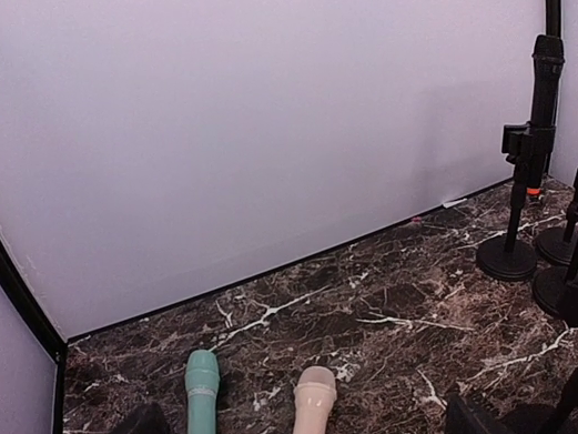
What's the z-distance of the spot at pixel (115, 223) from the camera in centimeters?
Approximately 54.8 cm

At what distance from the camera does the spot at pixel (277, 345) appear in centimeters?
Approximately 51.0 cm

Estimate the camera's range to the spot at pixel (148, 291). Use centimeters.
Approximately 61.8 cm

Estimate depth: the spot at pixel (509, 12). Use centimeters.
Approximately 63.3 cm

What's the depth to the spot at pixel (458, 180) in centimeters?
Approximately 77.2 cm

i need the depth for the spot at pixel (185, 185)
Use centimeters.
Approximately 56.6 cm

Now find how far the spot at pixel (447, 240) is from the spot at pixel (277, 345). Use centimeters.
Approximately 36.1 cm

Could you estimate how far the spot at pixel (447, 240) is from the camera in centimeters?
Approximately 65.0 cm

